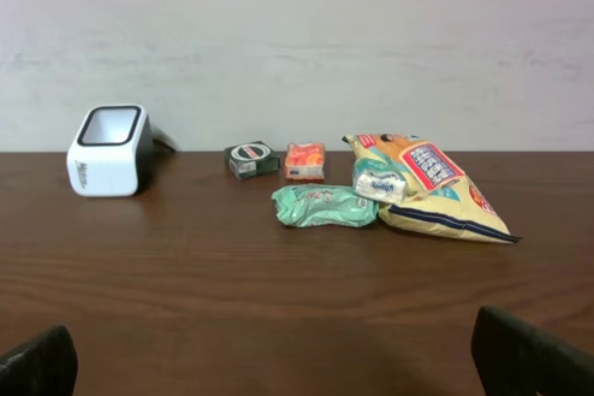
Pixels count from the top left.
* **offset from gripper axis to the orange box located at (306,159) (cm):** right 5.2, down 7.8
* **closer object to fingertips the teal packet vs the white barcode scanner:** teal packet
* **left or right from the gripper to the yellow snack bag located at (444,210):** right
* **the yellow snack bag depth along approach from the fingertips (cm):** 27.0
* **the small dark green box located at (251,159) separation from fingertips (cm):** 43.8
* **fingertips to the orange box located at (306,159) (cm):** 42.3
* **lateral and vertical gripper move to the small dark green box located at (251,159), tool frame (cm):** left 1.8, down 8.3
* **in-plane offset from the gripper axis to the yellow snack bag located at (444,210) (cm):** right 17.2, down 8.4
